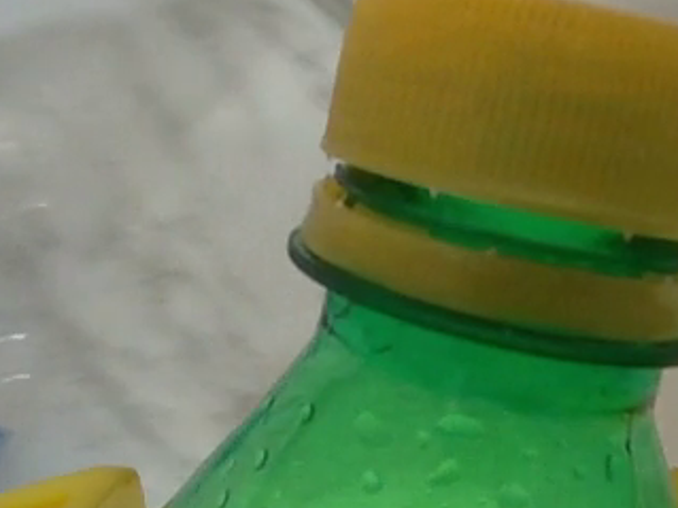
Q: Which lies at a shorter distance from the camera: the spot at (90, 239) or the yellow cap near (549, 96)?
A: the yellow cap near (549, 96)
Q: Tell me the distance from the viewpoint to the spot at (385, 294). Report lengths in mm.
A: around 75 millimeters
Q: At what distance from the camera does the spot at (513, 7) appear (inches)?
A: around 2.6 inches
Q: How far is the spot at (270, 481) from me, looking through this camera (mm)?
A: around 75 millimeters
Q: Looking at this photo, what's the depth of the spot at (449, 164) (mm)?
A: around 69 millimeters
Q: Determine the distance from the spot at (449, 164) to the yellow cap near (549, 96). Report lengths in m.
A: around 0.010 meters
